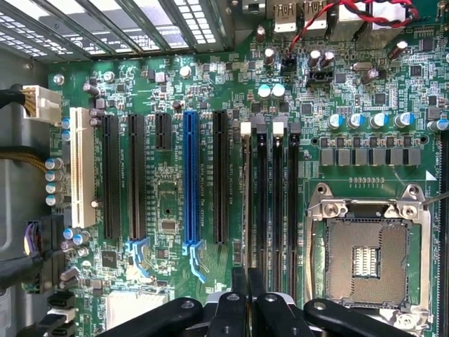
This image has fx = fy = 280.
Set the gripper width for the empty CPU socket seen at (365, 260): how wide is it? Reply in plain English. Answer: A grasp on the empty CPU socket seen at (365, 260) requires a jaw opening of about 2.0 inches.
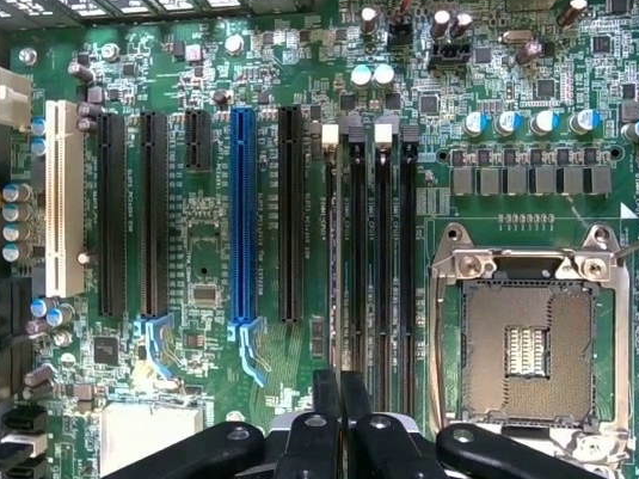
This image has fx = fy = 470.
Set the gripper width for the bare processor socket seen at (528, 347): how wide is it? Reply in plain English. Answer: A grasp on the bare processor socket seen at (528, 347) requires a jaw opening of about 2.0 inches.
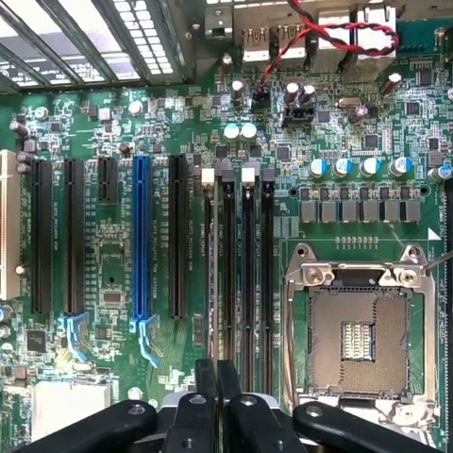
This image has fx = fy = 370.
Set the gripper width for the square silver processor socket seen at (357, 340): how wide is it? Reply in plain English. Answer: A grasp on the square silver processor socket seen at (357, 340) requires a jaw opening of about 1.9 inches.
